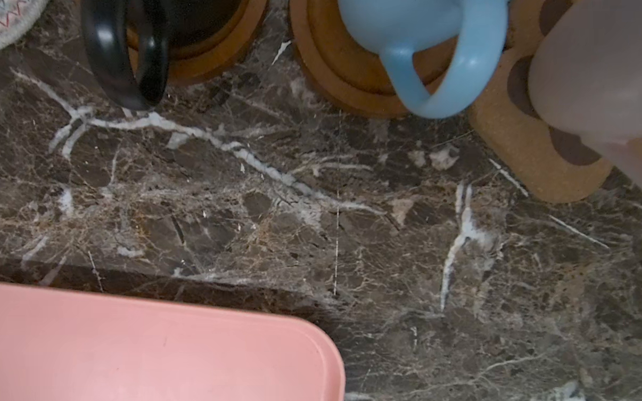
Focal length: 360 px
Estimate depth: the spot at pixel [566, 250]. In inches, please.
9.5
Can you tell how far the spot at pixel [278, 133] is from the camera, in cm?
21.3
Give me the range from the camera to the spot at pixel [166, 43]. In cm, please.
17.5
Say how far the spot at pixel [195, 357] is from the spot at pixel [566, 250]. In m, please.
0.226
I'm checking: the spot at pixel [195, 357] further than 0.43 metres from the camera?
no
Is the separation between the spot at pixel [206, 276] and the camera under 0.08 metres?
no
